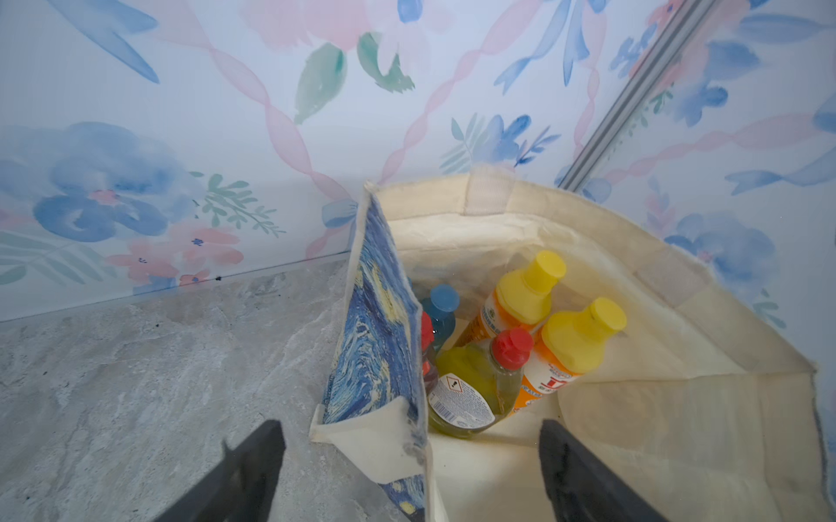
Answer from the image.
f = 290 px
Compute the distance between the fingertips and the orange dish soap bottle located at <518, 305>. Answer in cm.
20.3
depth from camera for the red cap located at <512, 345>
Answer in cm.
24.1
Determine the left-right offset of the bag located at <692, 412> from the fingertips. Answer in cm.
24.3 to the right
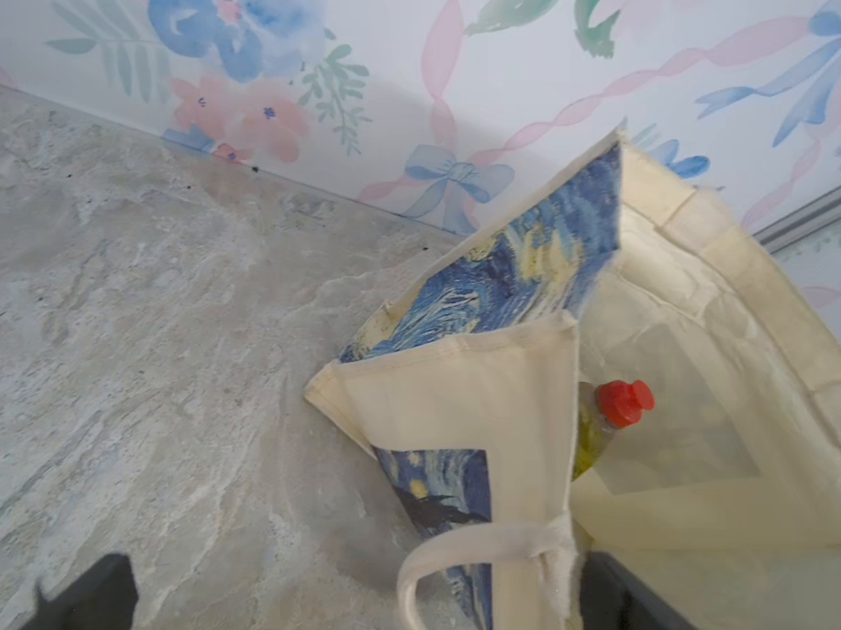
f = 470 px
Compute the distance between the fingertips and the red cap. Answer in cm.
29.6
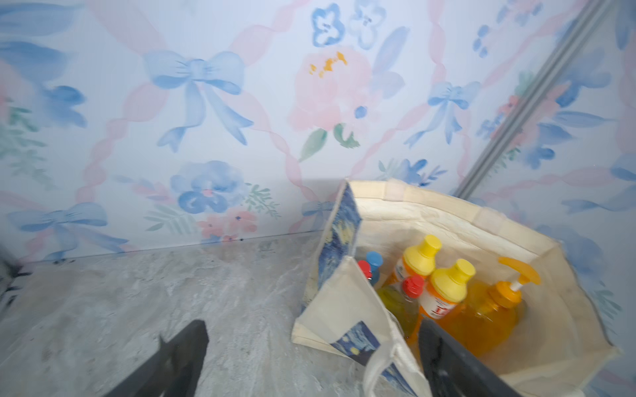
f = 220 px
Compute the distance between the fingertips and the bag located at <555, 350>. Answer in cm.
38.5
